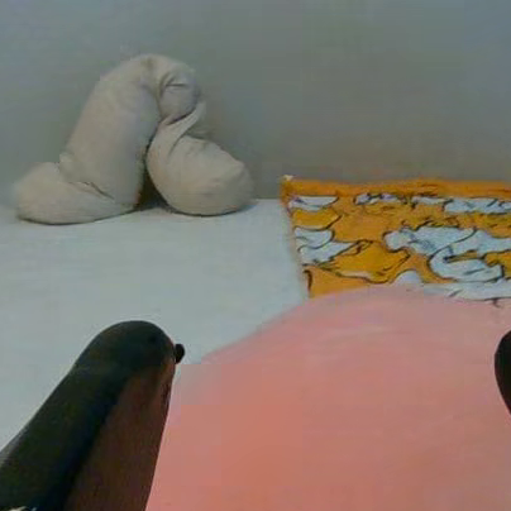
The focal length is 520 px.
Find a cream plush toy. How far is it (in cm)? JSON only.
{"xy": [146, 108], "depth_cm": 96.0}
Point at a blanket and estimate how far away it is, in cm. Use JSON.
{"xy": [474, 240], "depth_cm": 80.3}
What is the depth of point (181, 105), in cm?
97.6
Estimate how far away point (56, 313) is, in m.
0.62
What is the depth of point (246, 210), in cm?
103.1
